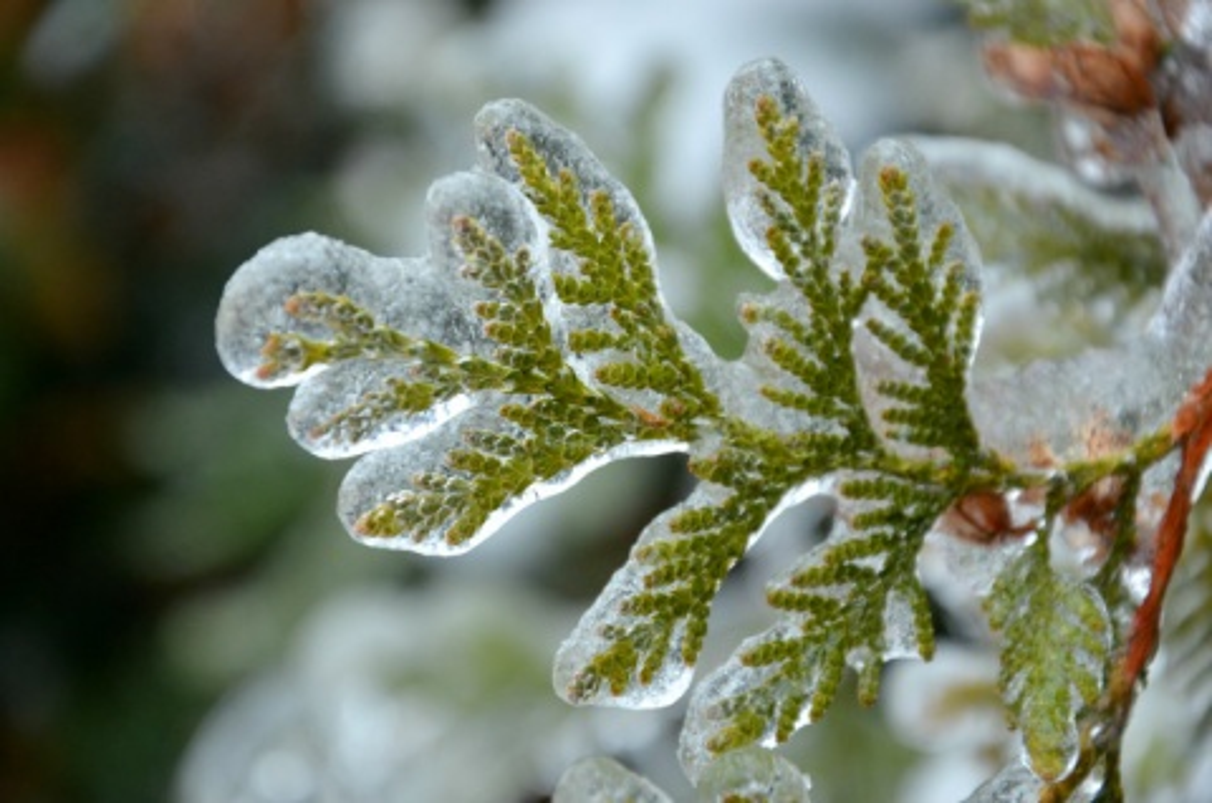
<question>Tell me the distance from the viewpoint to the evergreen sprig at pixel (1049, 655). I need it in centimetres. Reply in plain English.</question>
<answer>In this image, the depth of the evergreen sprig at pixel (1049, 655) is roughly 19.6 cm.</answer>
<question>what is distance of point (824, 167) to the camera
I need it in centimetres. Reply in plain English.</question>
<answer>The scene depth at point (824, 167) is 19.8 cm.</answer>
<question>Guess how far point (814, 455) is from the lens. I need it in centimetres. Reply in plain English.</question>
<answer>Point (814, 455) sits 20.3 cm from the camera.</answer>
<question>Depth of point (796, 228) from the viewer, in centimetres? Reply in plain English.</question>
<answer>The range from the camera to point (796, 228) is 19.8 cm.</answer>
<question>How far are point (372, 405) and the evergreen sprig at pixel (1049, 655) from each other, in centimetres? Reply in plain English.</question>
<answer>The distance separating point (372, 405) and the evergreen sprig at pixel (1049, 655) is roughly 5.3 cm.</answer>
<question>the depth at point (372, 405), in centimetres? Reply in plain English.</question>
<answer>The distance from the camera to point (372, 405) is 19.0 cm.</answer>
